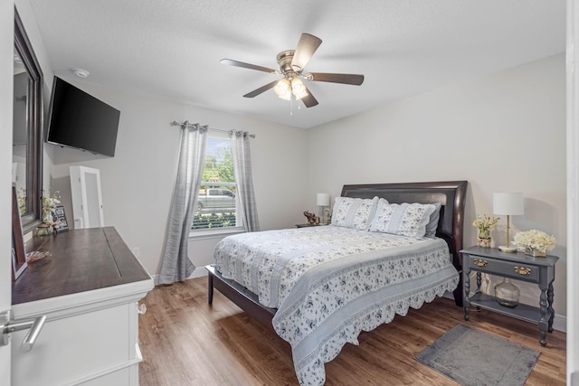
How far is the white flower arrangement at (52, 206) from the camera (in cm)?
205.9
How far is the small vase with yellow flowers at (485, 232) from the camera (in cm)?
287.5
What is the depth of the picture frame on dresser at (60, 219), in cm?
233.8
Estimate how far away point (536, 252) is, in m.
2.44
